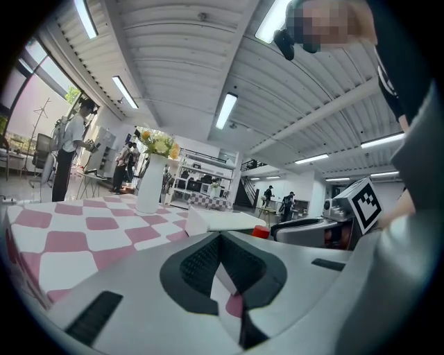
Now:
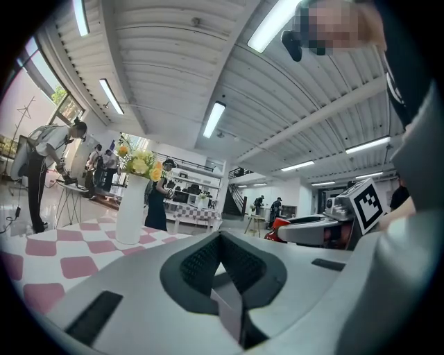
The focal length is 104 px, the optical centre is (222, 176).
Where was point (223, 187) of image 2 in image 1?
[236, 178]
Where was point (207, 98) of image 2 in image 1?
[219, 90]
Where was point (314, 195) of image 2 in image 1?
[328, 191]
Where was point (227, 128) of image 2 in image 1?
[239, 119]
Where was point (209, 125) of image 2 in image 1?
[222, 116]
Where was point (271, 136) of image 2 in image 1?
[285, 127]
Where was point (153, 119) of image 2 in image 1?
[167, 112]
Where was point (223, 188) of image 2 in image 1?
[235, 180]
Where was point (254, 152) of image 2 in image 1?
[267, 144]
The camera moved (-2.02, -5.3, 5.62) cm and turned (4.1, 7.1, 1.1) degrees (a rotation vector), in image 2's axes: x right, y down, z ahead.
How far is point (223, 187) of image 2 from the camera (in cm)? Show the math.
In image 1: (236, 178)
Lens distortion: small
Without the rotation = (236, 178) rotated by (-4.1, -7.1, -1.1) degrees = (223, 185)
Parallax in y = 185 − 187 = -2 px, too small to triangulate
Estimated depth ≈ 401.3 cm
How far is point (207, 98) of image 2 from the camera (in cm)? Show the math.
In image 1: (219, 90)
Lens distortion: too large to triangulate
Estimated depth ≈ 168.4 cm
